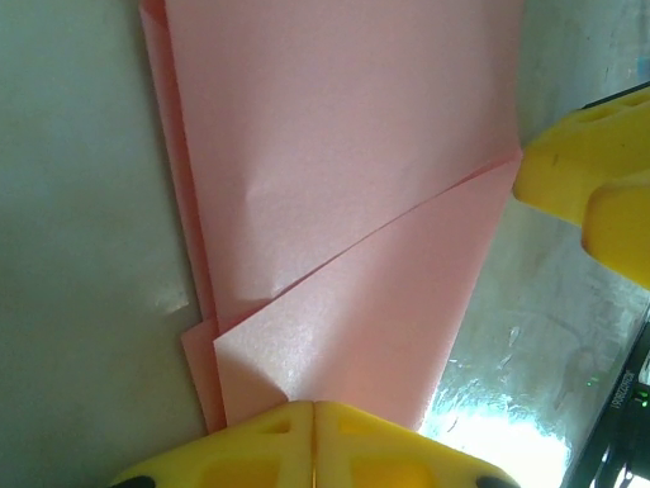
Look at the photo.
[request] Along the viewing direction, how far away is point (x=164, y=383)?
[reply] 7.2cm.
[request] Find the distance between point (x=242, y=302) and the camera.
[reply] 8.0cm.
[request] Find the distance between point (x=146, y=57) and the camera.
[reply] 6.2cm.
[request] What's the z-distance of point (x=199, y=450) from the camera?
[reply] 7.1cm.
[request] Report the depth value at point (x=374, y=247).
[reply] 10.5cm.
